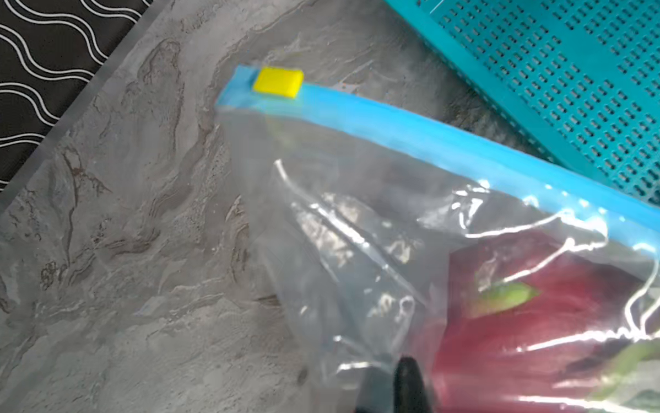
Give the depth of the spot at (288, 382) relative to the camera. Measure in millimeters. A rough figure will do. Answer in JSON.
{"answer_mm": 344}

depth of the spot at (48, 263)
Measure in millimeters. A rough figure will do. Answer in JSON.
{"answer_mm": 423}

Check whether the distance from the camera to the spot at (422, 17) exceeds 200 mm. Answer in JSON.
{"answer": true}

What's the z-distance of the spot at (56, 110) from the camera? Measure in millimeters. A rough figure will do. Answer in JSON.
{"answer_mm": 465}

